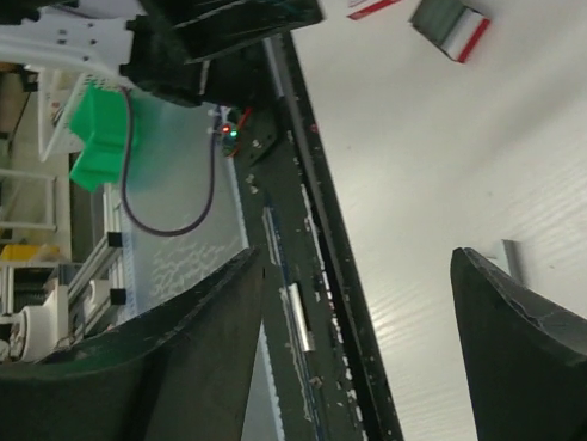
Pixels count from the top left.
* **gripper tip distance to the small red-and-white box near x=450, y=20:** 31 cm
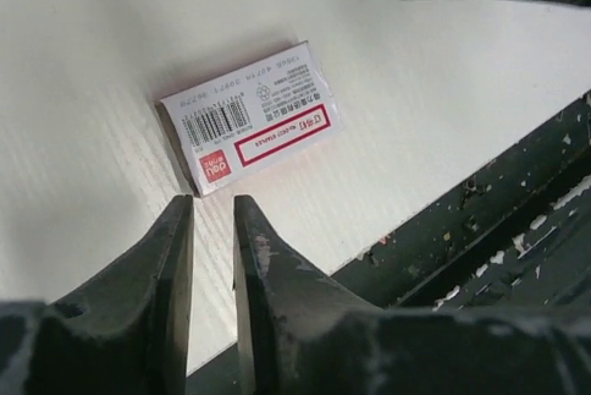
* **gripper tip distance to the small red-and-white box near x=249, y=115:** 6 cm
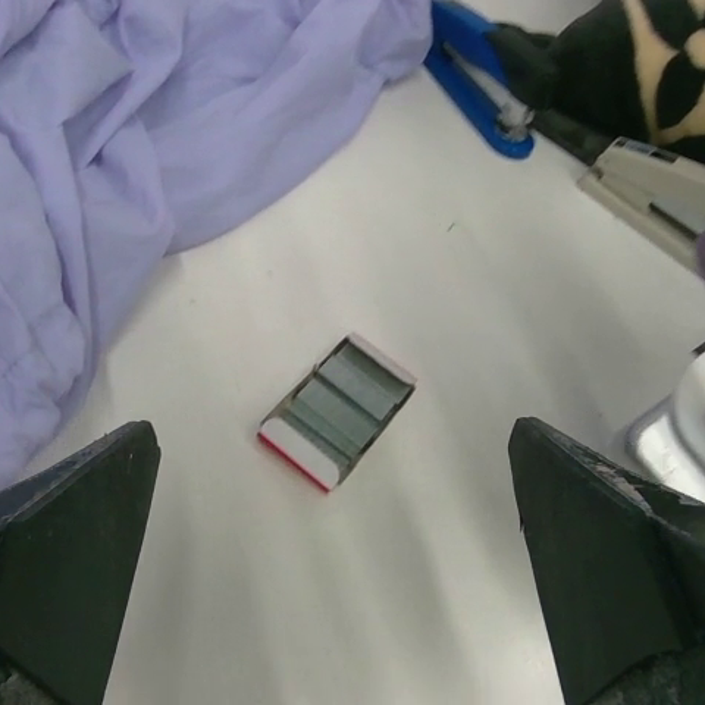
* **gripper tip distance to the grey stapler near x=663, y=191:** 37 cm
